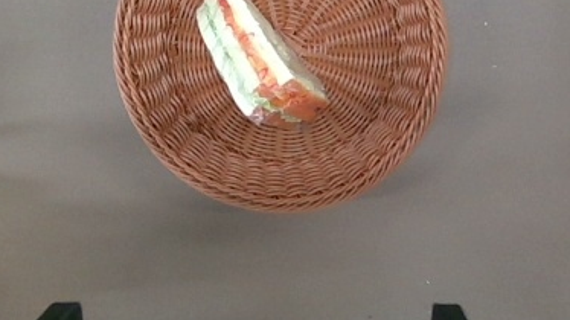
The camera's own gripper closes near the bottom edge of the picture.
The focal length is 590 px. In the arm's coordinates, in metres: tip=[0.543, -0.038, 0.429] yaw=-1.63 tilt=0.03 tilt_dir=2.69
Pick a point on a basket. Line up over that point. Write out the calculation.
Basket: at (166, 102)
Going straight down, the gripper lands at: (292, 113)
Gap right in the picture ≈ -0.122 m
Gap up in the picture ≈ -0.005 m
Picture right, in the arm's axes = (cos(yaw), sin(yaw)) = (cos(-1.63), sin(-1.63)) = (-0.059, -0.998)
Picture up, in the arm's axes = (-sin(yaw), cos(yaw)) = (0.998, -0.059)
Move = gap right · picture right + gap up · picture up = -0.122 · (-0.059, -0.998) + (-0.005) · (0.998, -0.059) = (0.002, 0.122) m
Target = tip + move = (0.543, -0.038) + (0.002, 0.122) = (0.545, 0.084) m
Length of the move = √(0.002² + 0.122²) = 0.122 m
Lined up to begin with (within 0.02 m)? 0.122 ≥ 0.02, so no
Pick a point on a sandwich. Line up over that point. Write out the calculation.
Sandwich: at (258, 54)
Going straight down, the gripper lands at: (292, 113)
Gap right in the picture ≈ -0.027 m
Gap up in the picture ≈ 0.046 m
Picture right, in the arm's axes = (cos(yaw), sin(yaw)) = (cos(-1.63), sin(-1.63)) = (-0.059, -0.998)
Picture up, in the arm's axes = (-sin(yaw), cos(yaw)) = (0.998, -0.059)
Move = gap right · picture right + gap up · picture up = -0.027 · (-0.059, -0.998) + 0.046 · (0.998, -0.059) = (0.048, 0.024) m
Target = tip + move = (0.543, -0.038) + (0.048, 0.024) = (0.591, -0.014) m
Length of the move = √(0.048² + 0.024²) = 0.054 m
Lined up to begin with (within 0.02 m)? 0.054 ≥ 0.02, so no
